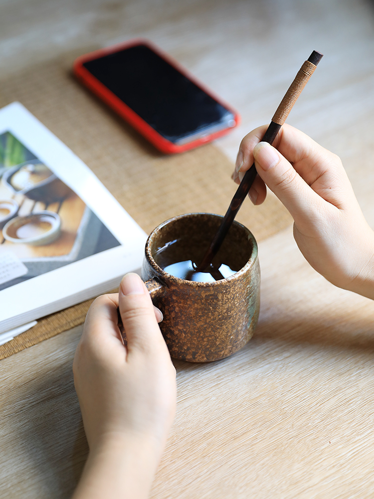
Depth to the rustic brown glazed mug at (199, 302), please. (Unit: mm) 437
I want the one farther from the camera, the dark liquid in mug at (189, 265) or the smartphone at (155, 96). smartphone
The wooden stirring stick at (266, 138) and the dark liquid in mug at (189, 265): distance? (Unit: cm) 10.7
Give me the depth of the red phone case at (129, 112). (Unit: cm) 67.7
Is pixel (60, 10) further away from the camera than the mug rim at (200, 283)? Yes
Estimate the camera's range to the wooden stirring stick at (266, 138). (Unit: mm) 463
